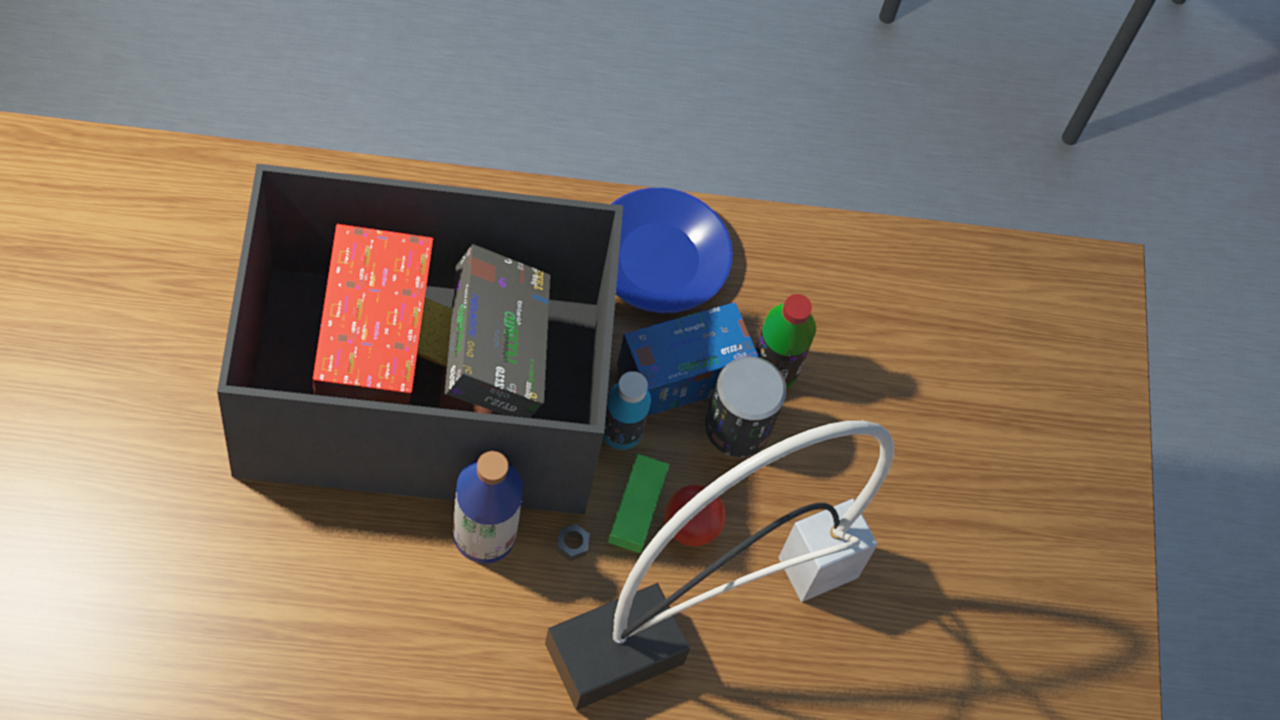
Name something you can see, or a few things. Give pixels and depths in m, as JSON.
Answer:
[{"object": "box", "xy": [685, 355], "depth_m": 2.307}]

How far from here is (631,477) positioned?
7.534 feet

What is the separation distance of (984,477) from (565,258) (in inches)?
20.71

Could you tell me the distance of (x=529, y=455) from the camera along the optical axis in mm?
2165

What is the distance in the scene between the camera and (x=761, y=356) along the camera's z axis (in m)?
2.338

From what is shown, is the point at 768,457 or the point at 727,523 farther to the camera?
the point at 727,523

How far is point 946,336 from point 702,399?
0.980 feet

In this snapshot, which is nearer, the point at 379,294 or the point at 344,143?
the point at 379,294

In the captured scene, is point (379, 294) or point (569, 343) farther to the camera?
point (569, 343)

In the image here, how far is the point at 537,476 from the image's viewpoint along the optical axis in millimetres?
2213

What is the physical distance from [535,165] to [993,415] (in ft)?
4.241

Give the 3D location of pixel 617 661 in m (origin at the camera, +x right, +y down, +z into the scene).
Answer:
(-0.023, 0.308, 2.173)

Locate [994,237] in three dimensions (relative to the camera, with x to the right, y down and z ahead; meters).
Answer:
(0.417, -0.144, 2.505)

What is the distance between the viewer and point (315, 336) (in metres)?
2.352

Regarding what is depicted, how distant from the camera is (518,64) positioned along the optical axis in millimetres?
3580

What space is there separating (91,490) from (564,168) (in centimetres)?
140.7

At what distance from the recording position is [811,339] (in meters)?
2.296

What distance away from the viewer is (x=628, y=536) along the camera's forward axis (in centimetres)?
226.7
